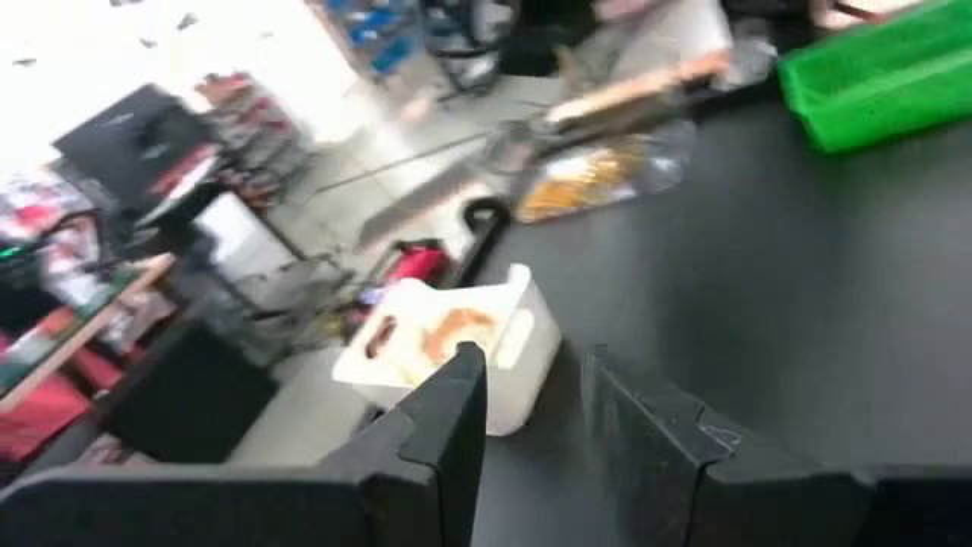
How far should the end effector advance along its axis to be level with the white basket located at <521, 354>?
Depth-wise, along the approach, the white basket located at <521, 354> lies in front of the fingers by 11 in.
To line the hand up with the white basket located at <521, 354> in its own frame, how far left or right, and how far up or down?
The in-plane displacement from the gripper axis to the white basket located at <521, 354> amounts to 1 in to the right and 6 in down.
